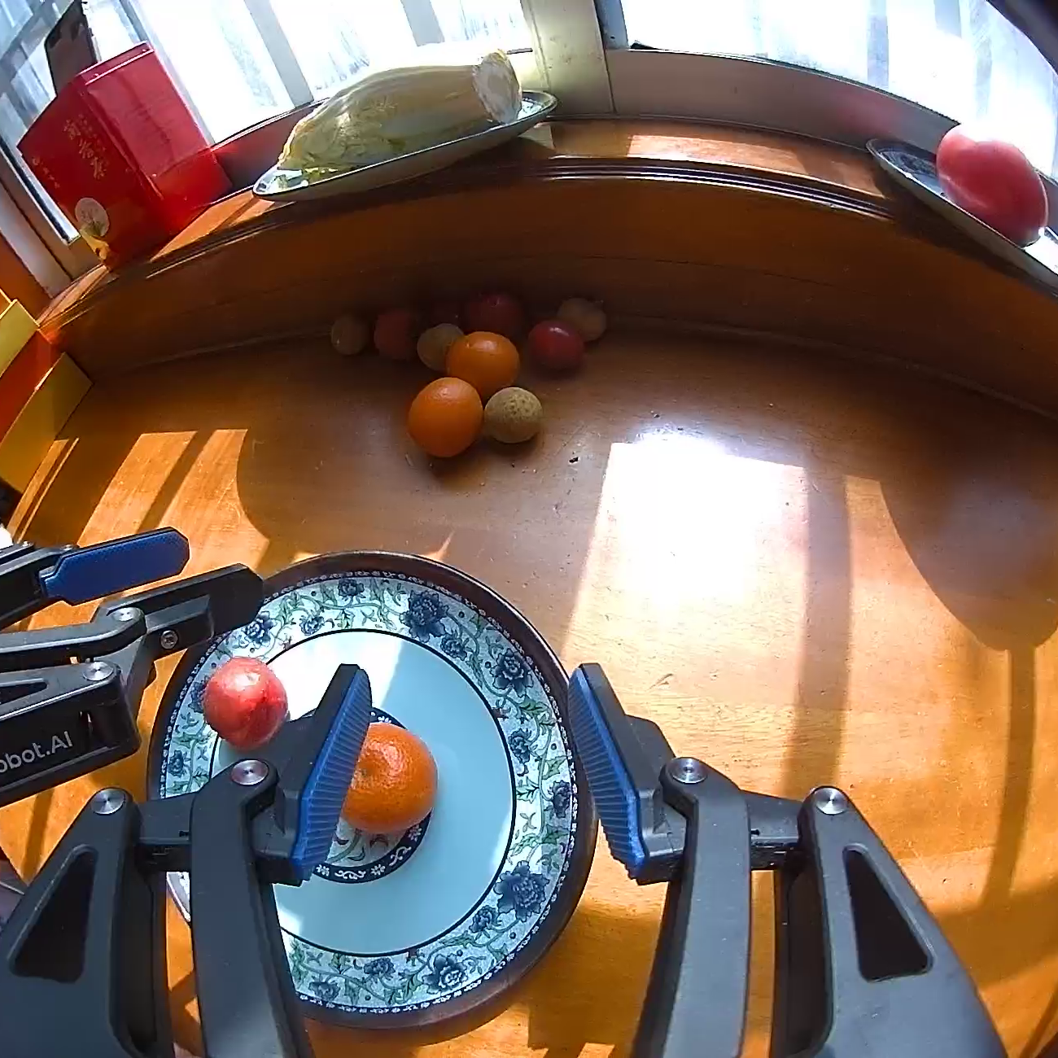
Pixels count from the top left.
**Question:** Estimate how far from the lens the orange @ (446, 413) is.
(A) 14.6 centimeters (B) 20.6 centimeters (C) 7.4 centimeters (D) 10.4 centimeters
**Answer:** (B)

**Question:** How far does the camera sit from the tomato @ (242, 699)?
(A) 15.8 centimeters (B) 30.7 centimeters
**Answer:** (A)

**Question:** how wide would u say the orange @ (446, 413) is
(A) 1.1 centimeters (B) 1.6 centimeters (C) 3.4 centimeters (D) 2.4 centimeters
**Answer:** (C)

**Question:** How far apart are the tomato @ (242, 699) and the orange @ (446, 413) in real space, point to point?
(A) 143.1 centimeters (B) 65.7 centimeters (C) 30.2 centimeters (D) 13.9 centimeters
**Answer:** (D)

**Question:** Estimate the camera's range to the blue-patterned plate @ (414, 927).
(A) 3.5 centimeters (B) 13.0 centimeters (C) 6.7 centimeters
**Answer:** (B)

